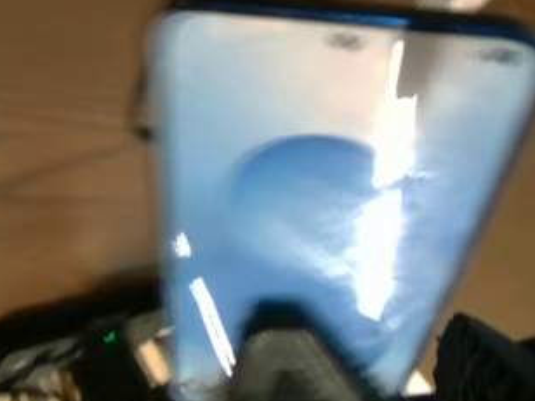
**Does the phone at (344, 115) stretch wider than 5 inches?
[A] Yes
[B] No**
B

